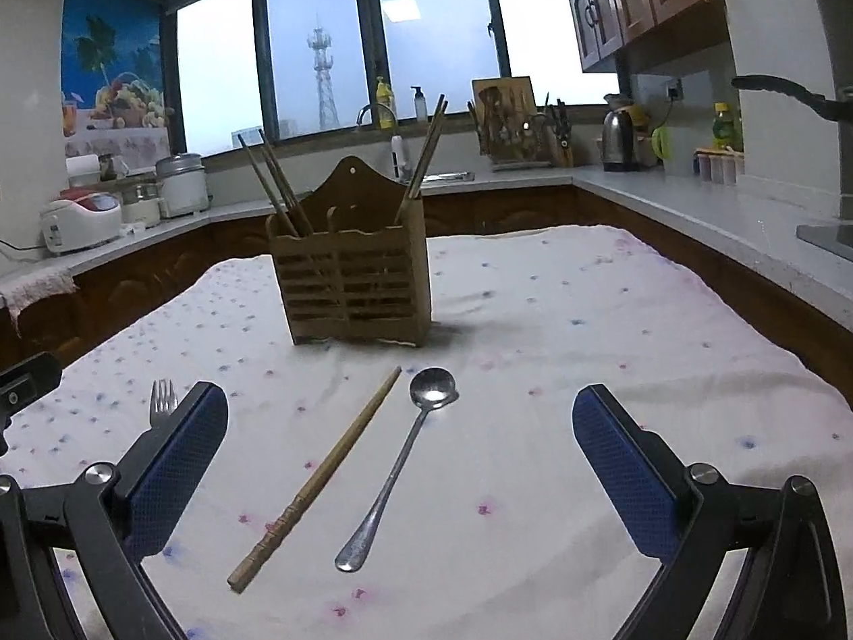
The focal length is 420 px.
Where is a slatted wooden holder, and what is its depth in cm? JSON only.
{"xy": [356, 281], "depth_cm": 39.5}
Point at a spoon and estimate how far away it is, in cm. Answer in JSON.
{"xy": [431, 387], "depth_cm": 30.1}
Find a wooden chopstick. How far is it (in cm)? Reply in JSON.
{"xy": [244, 574], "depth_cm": 15.4}
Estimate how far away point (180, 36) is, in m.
2.146
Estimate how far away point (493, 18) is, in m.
1.884
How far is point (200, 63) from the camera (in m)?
2.182
